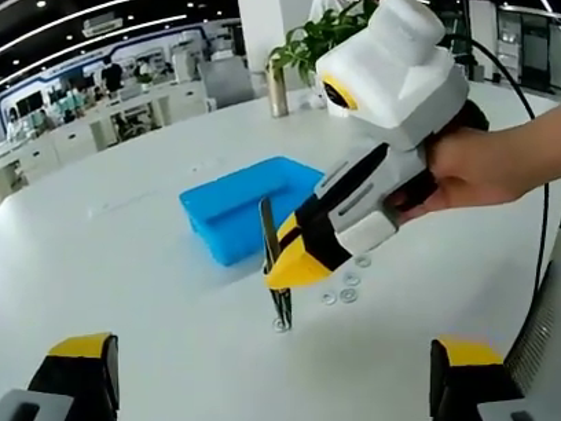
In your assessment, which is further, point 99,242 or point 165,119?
point 165,119

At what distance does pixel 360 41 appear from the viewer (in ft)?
0.419

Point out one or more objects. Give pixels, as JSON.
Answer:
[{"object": "tweezers", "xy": [268, 233]}]

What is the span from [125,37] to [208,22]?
1.585 metres

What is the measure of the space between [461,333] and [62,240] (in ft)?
1.948

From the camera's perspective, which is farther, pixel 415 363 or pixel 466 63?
pixel 466 63

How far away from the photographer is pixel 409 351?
200mm

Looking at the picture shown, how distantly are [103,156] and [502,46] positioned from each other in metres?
6.859

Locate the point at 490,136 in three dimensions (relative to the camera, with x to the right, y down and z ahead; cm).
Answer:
(12.9, -4.3, 14.0)

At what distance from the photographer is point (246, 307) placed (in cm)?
26.8

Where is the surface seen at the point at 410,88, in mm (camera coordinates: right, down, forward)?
(65, -59, 124)

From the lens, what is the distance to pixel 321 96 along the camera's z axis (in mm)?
878

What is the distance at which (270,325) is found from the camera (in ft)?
0.810

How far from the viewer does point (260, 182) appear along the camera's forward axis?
0.432 m

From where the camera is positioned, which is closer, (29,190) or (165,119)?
(29,190)

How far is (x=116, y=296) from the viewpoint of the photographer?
0.966ft

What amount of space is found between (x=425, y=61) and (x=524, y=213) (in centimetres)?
33.9

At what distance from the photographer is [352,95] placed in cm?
13.9
